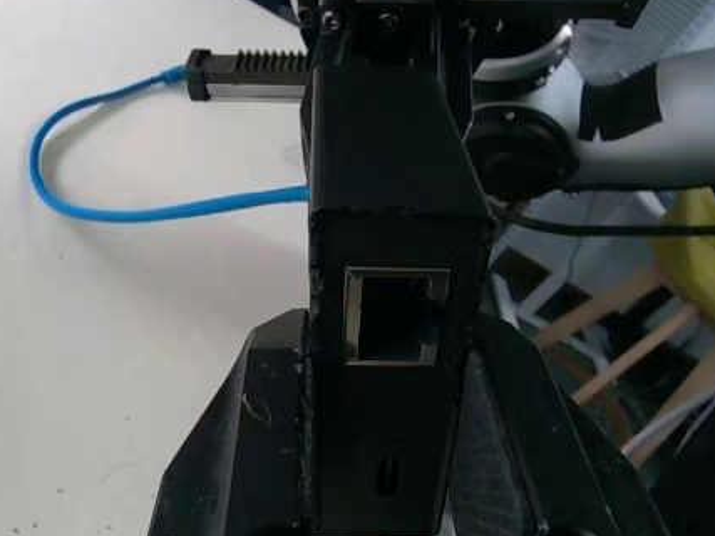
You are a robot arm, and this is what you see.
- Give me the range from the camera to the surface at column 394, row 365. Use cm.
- 8.2 cm
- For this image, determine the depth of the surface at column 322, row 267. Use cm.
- 7.7 cm
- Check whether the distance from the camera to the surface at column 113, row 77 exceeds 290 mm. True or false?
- True
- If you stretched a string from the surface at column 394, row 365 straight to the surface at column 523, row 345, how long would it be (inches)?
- 0.6 in
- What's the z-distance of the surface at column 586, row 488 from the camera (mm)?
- 64 mm
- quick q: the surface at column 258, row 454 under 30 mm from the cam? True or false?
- False
